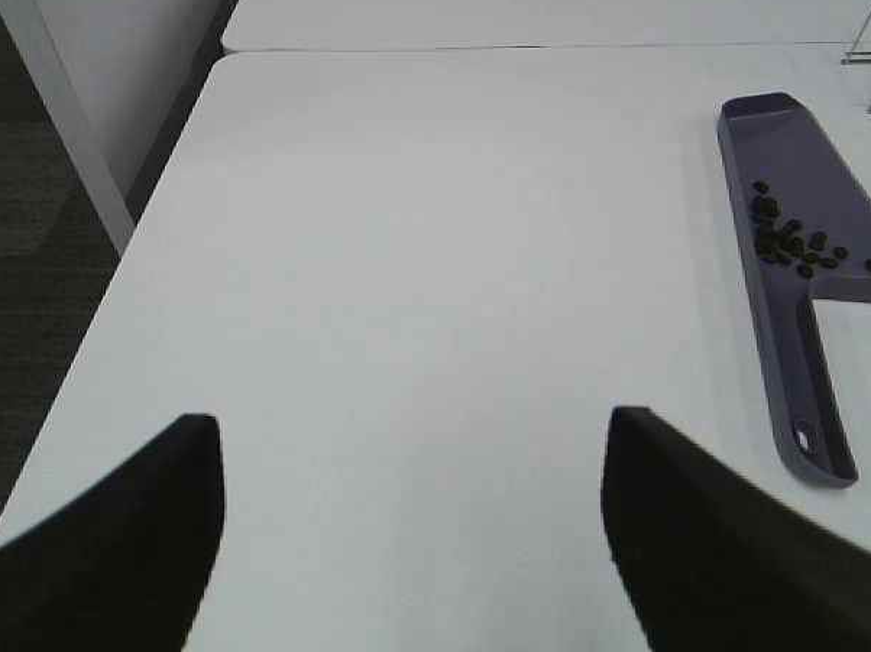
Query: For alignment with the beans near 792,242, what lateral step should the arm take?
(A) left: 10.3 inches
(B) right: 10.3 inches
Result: B
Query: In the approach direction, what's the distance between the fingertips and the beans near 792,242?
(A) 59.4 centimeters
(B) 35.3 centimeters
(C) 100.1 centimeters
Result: B
